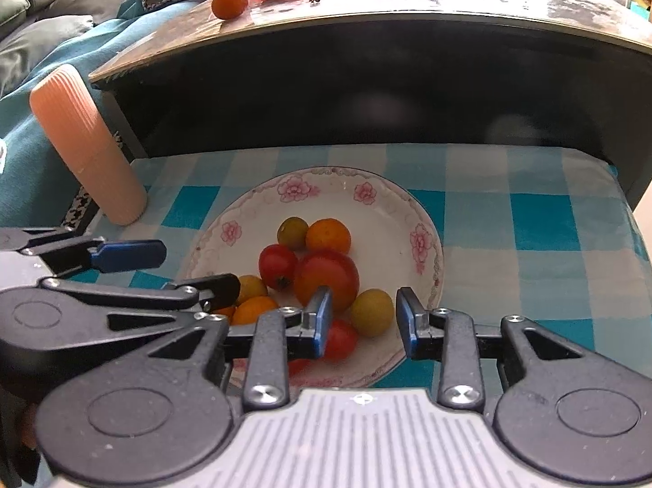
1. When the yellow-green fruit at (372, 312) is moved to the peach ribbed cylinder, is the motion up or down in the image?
Up
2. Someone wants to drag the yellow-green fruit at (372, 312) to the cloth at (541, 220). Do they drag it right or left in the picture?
Right
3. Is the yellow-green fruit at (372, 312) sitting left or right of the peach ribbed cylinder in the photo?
Right
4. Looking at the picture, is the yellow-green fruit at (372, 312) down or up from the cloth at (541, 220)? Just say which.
Down
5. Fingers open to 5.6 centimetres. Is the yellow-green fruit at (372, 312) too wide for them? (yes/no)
No
